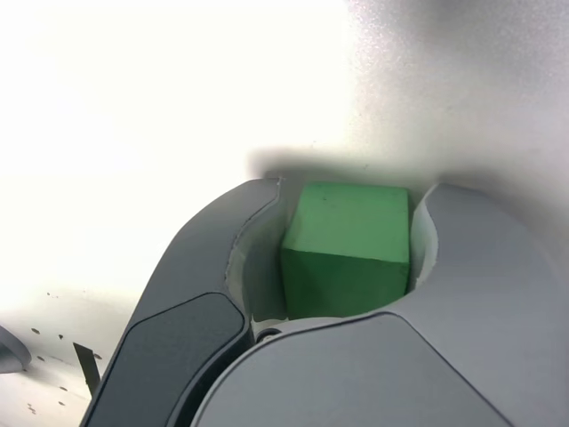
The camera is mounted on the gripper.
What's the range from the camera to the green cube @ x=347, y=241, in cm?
About 10.8 cm.
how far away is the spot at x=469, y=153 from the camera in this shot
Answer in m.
Depth: 0.116 m.
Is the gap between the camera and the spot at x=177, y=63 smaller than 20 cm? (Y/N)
Y
